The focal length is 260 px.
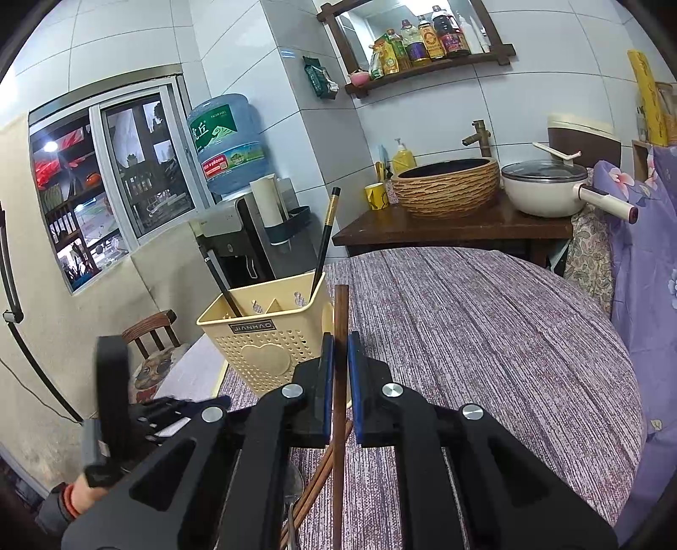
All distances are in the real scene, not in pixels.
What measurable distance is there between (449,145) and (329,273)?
30.79 inches

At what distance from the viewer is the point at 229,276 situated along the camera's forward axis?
107.9cm

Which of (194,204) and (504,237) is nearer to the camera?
(504,237)

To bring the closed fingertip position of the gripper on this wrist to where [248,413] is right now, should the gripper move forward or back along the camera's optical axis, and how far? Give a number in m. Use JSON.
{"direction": "back", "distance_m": 0.062}

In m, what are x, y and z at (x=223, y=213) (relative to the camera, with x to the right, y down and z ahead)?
(-0.410, -0.210, 0.841)

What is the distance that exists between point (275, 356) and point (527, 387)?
27.9 centimetres

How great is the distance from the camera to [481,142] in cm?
78.3

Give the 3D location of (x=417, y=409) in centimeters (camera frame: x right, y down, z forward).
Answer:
(2.3, 4.0, 6.6)

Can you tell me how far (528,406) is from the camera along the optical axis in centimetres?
19.2

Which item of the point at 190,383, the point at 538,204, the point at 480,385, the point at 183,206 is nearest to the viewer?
the point at 480,385

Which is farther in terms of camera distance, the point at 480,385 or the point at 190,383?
the point at 190,383

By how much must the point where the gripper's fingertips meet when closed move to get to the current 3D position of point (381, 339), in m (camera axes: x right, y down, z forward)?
(0.061, 0.063, 0.246)

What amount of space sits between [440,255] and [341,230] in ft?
1.611

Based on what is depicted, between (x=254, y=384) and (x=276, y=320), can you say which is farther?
(x=254, y=384)

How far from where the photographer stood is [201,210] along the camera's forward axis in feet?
3.391

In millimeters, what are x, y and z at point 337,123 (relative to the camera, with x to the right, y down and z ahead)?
(-7, -624, 958)

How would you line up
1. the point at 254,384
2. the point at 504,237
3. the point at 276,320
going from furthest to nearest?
the point at 504,237 > the point at 254,384 > the point at 276,320

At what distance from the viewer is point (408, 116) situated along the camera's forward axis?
958mm

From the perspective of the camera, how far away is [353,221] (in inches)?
41.03

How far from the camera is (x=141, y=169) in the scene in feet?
2.700

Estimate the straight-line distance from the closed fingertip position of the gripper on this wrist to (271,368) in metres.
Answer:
0.168

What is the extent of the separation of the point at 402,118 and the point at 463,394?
1.107 m

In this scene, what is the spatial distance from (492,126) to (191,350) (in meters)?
1.244

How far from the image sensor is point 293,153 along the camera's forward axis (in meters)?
0.906

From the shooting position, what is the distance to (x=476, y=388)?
24.5 centimetres

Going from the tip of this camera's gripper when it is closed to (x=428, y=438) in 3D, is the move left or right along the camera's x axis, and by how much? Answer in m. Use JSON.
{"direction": "right", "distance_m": 0.022}

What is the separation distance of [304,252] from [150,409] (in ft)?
2.970
